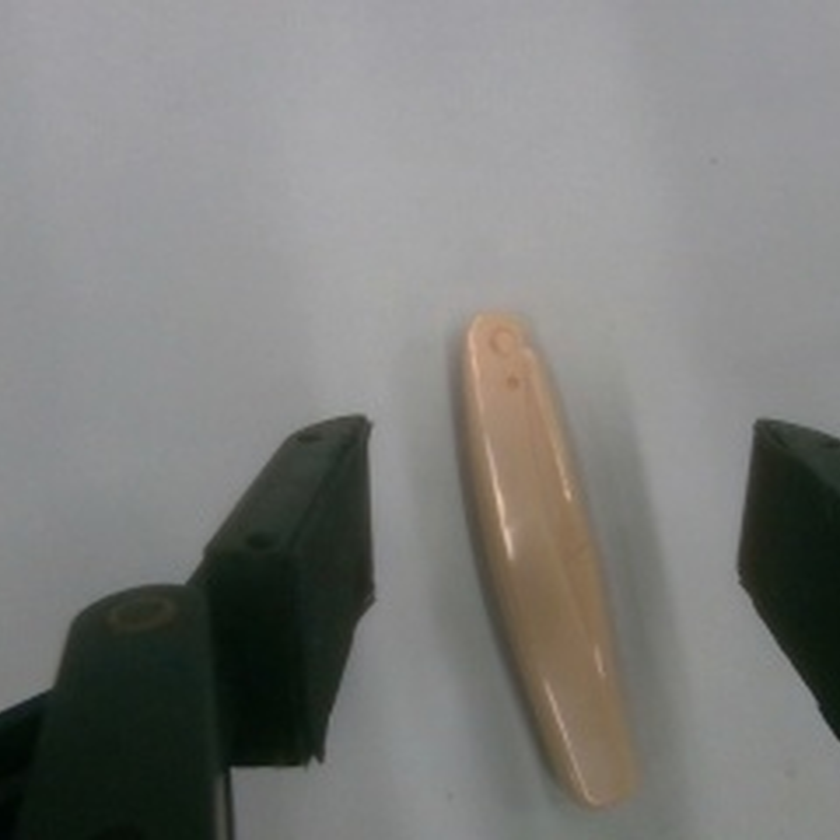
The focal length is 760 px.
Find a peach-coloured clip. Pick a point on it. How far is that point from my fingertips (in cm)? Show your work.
Where the fingertips would meet: pixel (548, 464), depth ≈ 11.2 cm
Peach-coloured clip: pixel (523, 477), depth ≈ 12.6 cm
Forward = object depth - fingertip depth = 12.6 - 11.2 = 1.4 cm
Right of the fingertips ≈ -0.3 cm
Down from the fingertips ≈ 0.3 cm
Straight-line distance = sqrt(forward^2 + right^2 + down^2) = sqrt(1.4^2 + (-0.3)^2 + 0.3^2) = 1.5 cm
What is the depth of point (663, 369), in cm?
13.5
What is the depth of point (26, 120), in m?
0.13
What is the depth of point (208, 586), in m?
0.07
